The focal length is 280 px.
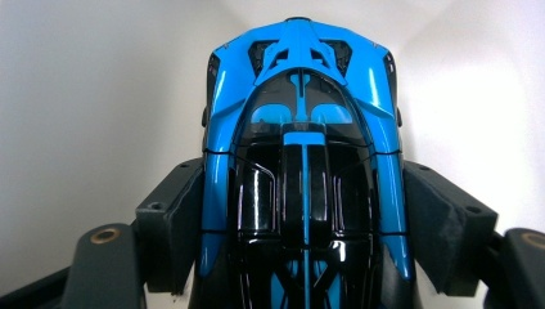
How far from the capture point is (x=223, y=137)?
8.6cm

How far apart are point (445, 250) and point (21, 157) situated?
1.015 feet

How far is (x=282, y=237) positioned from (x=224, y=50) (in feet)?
0.202

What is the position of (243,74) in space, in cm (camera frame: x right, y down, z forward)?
(-0.9, -2.6, 9.0)

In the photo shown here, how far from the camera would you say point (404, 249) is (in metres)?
0.078

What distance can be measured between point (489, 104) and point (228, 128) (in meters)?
0.172

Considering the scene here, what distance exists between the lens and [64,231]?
0.714 ft

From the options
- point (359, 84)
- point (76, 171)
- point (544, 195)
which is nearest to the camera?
point (359, 84)

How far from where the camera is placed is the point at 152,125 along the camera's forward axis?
217mm

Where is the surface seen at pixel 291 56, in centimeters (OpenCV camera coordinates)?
(0.6, -3.1, 8.9)

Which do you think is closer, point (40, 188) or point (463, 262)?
point (463, 262)

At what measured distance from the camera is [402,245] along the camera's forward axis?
0.078 m

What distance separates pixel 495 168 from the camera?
0.165 m

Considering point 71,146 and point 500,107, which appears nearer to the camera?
point 500,107

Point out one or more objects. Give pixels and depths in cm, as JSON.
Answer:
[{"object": "toy car", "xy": [302, 168], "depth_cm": 7.9}]

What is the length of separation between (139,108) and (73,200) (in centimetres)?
8.9

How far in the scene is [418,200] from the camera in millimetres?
79

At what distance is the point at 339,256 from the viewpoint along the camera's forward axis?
0.075 m
